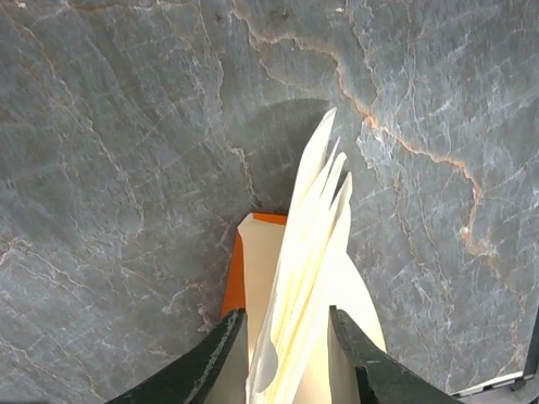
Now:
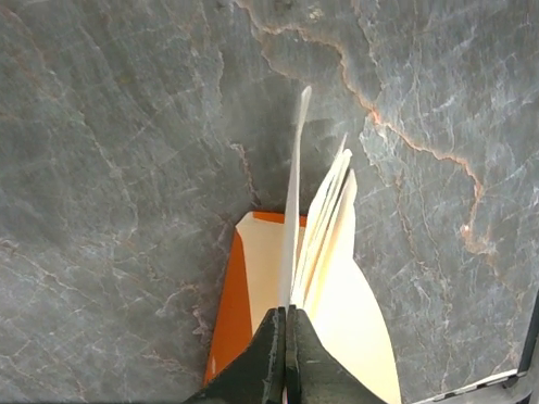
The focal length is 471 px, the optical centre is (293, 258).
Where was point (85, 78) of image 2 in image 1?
[93, 87]
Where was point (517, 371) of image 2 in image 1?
[523, 374]
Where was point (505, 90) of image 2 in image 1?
[501, 94]
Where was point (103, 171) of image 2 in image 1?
[111, 174]
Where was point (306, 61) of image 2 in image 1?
[303, 68]
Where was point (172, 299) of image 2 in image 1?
[177, 297]
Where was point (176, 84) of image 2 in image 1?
[178, 91]
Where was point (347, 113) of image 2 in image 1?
[343, 118]
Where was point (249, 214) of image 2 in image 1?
[249, 215]
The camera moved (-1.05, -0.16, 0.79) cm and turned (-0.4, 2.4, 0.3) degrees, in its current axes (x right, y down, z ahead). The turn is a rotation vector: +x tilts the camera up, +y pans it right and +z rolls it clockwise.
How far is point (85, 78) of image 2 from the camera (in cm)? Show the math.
In image 1: (93, 87)
Lens distortion: small
Corrected for the turn = (93, 87) rotated by (0.4, -2.4, -0.3) degrees = (68, 81)
Shift in x = 68 - 85 = -17 px
Pixels from centre = 68 - 293 = -225 px
Depth = (focal length · move right - pixels from centre · move ahead) / shift = (471 · (-1.05) - (-225) · 0.79) / (-17) = (-494.55 - (-177.75)) / (-17) = -316.8 / (-17) = 18.6 cm
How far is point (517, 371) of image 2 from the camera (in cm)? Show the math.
In image 1: (523, 374)
Lens distortion: small
Corrected for the turn = (523, 374) rotated by (0.4, -2.4, -0.3) degrees = (499, 367)
Shift in x = 499 - 517 = -18 px
Pixels from centre = 499 - 293 = 206 px
Depth = (focal length · move right - pixels from centre · move ahead) / shift = (471 · (-1.05) - 206 · 0.79) / (-18) = (-494.55 - 162.74) / (-18) = -657.29 / (-18) = 36.5 cm
